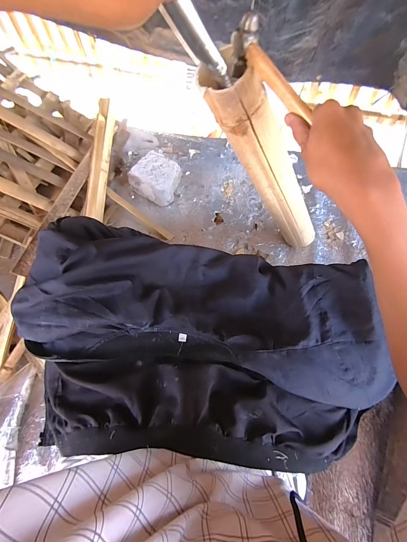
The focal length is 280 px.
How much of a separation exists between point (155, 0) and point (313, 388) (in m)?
0.503

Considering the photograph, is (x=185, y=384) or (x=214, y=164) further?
(x=214, y=164)

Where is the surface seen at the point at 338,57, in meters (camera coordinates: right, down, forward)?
(0.519, -0.824, 1.083)

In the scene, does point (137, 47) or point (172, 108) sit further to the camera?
point (172, 108)

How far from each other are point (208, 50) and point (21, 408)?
0.693 meters

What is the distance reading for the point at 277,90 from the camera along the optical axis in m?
0.347

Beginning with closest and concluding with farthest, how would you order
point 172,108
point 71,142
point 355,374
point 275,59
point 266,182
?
1. point 355,374
2. point 266,182
3. point 71,142
4. point 275,59
5. point 172,108

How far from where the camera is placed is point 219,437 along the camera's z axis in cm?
38.9

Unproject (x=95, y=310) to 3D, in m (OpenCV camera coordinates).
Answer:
(-0.174, 0.063, 0.445)

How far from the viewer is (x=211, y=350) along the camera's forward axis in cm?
45.5

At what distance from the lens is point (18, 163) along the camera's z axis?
0.720 m

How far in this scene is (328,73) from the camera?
1.147 metres

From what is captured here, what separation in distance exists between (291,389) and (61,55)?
1936 mm

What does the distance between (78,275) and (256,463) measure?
382 millimetres

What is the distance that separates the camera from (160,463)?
30.6cm

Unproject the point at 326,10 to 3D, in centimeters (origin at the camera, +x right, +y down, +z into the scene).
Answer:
(39.7, -83.8, 90.6)

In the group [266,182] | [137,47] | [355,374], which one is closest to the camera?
[355,374]

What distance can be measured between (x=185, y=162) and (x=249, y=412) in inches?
30.35

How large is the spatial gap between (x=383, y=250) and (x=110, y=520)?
1.038 feet

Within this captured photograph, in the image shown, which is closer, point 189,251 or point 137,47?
point 189,251

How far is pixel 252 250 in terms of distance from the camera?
0.776m

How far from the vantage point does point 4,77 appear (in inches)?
31.58

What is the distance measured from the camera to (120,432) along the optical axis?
38.3 centimetres
